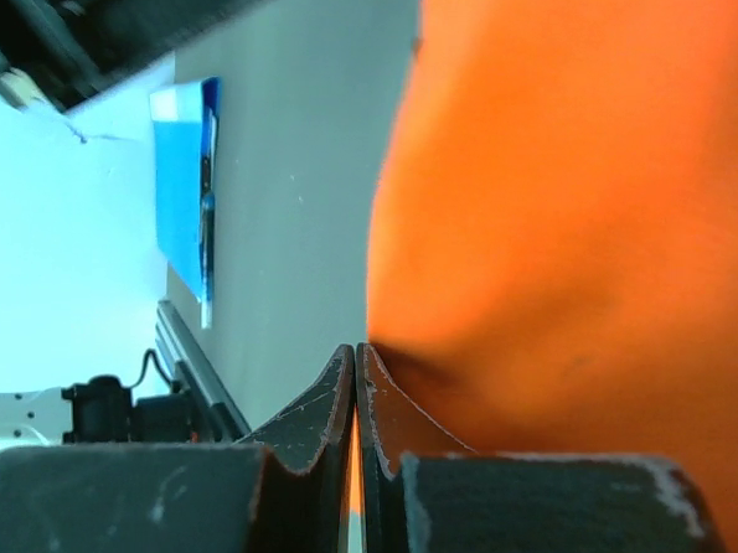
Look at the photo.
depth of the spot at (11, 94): 143 mm
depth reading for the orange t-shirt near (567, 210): 128 mm
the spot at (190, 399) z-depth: 571 mm
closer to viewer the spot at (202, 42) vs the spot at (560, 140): the spot at (560, 140)
